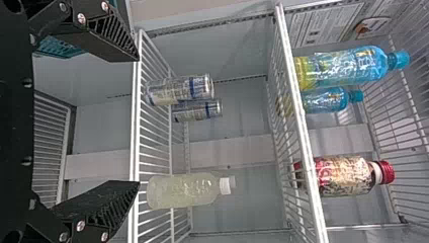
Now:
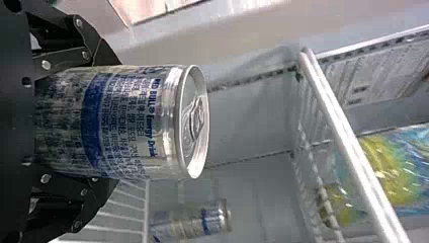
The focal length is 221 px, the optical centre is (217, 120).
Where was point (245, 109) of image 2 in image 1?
[239, 39]
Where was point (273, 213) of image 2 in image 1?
[249, 116]
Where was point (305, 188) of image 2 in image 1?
[272, 100]
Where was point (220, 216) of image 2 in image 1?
[217, 107]
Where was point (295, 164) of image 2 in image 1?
[268, 84]
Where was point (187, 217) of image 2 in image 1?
[197, 107]
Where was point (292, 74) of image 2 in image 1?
[271, 18]
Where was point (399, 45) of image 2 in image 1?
[335, 6]
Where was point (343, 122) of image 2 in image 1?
[288, 46]
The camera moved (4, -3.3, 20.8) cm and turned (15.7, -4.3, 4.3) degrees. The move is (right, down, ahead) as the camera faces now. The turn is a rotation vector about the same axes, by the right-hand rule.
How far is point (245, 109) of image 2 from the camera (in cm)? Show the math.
Match in image 1: (239, 39)
Lens distortion: small
With the camera's turn undone = (239, 39) rotated by (-15.7, 4.3, -4.3) degrees = (251, 101)
Parallax in y = 101 − 109 = -8 px, too small to triangulate
Estimated depth ≈ 34.7 cm
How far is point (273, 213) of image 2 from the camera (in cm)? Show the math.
Match in image 1: (249, 116)
Lens distortion: small
With the camera's turn undone = (249, 116) rotated by (-15.7, 4.3, -4.3) degrees = (269, 175)
Parallax in y = 175 − 213 = -38 px
Pixels from centre = 175 − 120 = 55 px
Depth = (focal length × move down − pixels from centre × move ahead) ÷ parallax = (221 × (-3.3) − 55 × 20.8) ÷ (-38) = (-729.3 − 1144) ÷ (-38) = -1873.3 ÷ (-38) = 49.3 cm
